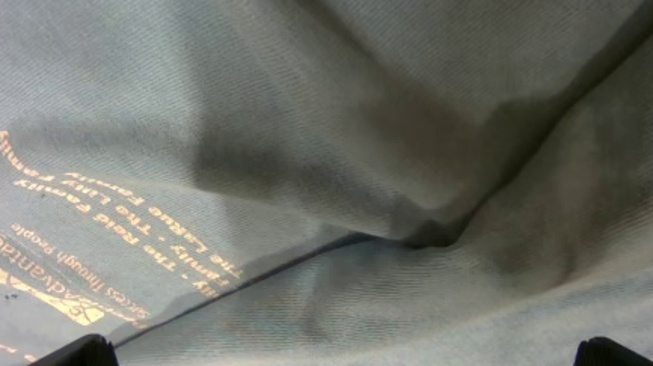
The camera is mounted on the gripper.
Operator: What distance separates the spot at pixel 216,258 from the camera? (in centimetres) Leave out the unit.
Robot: 15.6
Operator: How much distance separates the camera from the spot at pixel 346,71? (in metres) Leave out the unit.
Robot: 0.106
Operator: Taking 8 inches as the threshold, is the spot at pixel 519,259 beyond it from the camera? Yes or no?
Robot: no
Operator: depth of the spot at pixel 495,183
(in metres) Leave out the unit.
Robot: 0.109
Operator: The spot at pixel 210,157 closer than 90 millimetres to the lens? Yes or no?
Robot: no
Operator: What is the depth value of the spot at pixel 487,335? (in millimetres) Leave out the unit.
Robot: 150
